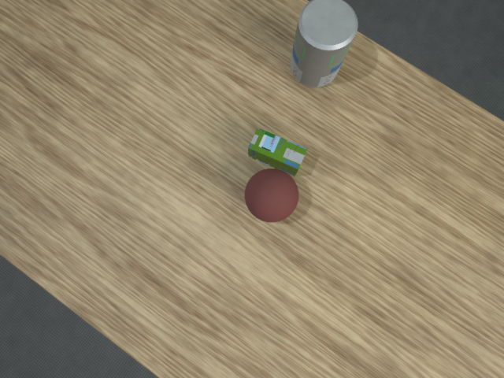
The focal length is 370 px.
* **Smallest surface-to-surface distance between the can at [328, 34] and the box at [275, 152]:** 10.3 centimetres
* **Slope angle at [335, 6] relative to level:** 0°
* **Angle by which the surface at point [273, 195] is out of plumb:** 80°
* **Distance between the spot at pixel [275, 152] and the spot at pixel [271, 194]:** 6.5 centimetres
